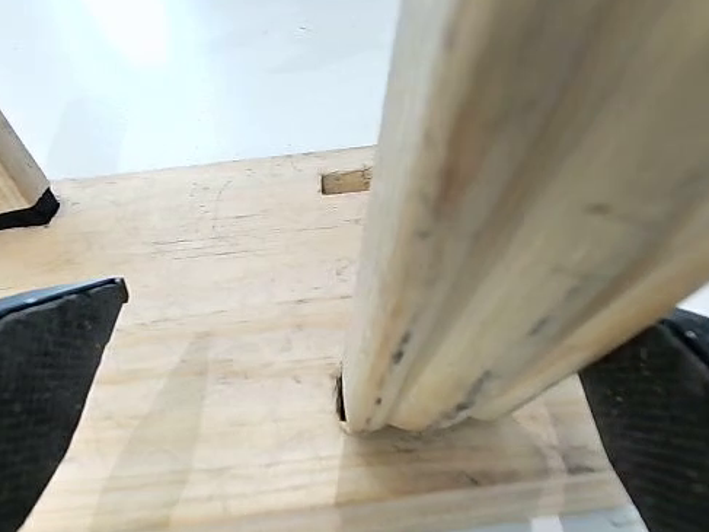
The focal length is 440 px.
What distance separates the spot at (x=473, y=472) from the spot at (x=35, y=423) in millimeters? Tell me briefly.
approx 83 mm
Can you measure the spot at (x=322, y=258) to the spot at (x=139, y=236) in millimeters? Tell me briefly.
Just about 71 mm.
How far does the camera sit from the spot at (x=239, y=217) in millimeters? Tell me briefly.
Close to 155 mm.
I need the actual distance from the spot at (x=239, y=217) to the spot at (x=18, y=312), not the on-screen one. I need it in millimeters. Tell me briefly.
About 91 mm, straight-line.
